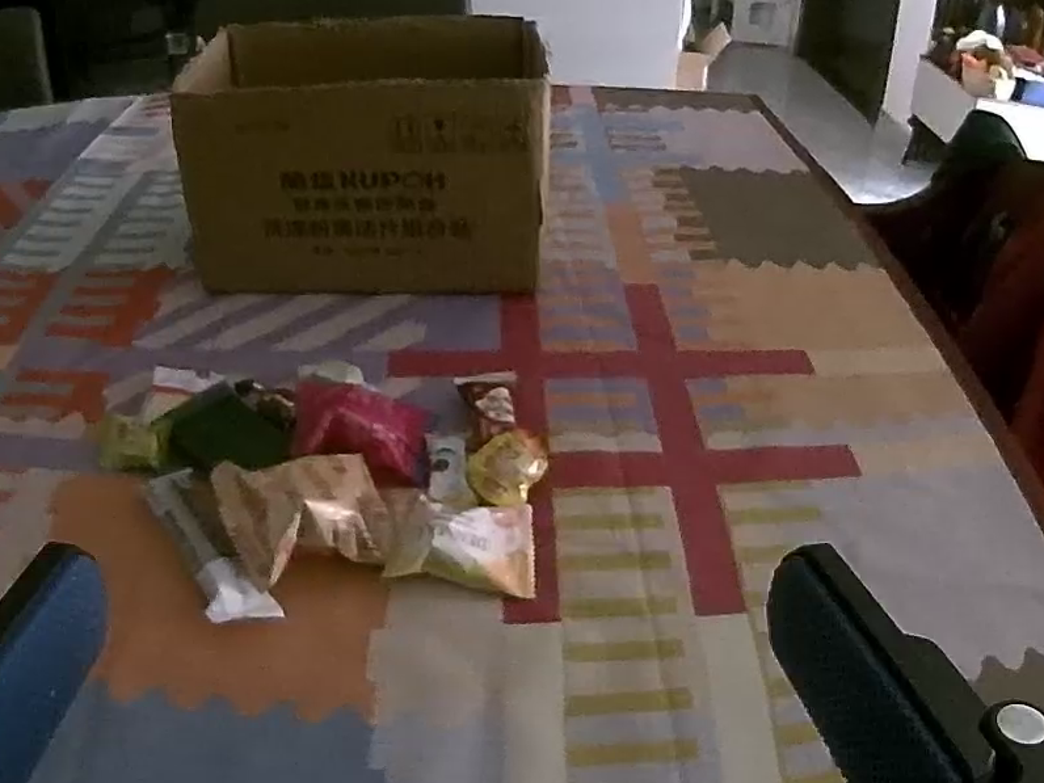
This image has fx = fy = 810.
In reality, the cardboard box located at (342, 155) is 0.232 metres wide.
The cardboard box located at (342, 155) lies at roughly 0.485 metres from the camera.
